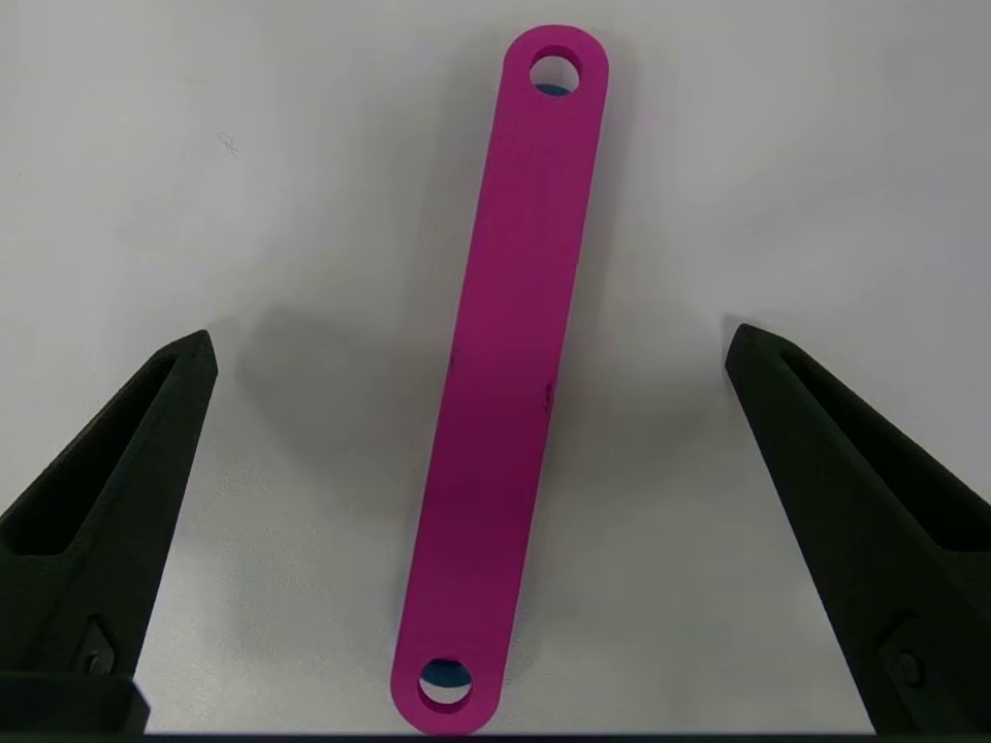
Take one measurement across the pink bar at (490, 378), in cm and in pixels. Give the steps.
Real size ≈ 2.0 cm
Edge pixels: (448, 371), (554, 390)
Apparent size = √((554 - 448)² + (390 - 371)²) = 108 px
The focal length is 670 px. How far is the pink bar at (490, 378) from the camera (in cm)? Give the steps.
Distance from the camera = focal length · real size / apparent size = 670 · 2.0 / 108 = 12.4 cm
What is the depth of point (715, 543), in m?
0.133
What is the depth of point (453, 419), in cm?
12.4
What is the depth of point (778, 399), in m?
0.109
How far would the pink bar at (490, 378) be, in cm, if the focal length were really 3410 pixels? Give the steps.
Distance from the camera = focal length · real size / apparent size = 3410 · 2.0 / 108 = 63.1 cm
